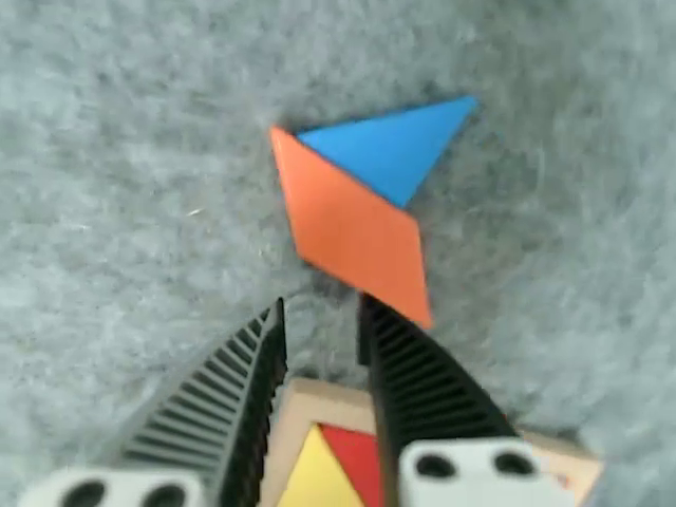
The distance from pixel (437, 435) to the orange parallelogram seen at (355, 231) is 0.068 m.
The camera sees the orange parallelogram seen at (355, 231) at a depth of 0.137 m.
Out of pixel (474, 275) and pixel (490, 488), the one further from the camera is pixel (474, 275).
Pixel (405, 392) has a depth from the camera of 0.091 m.
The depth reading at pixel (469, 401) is 0.089 m.
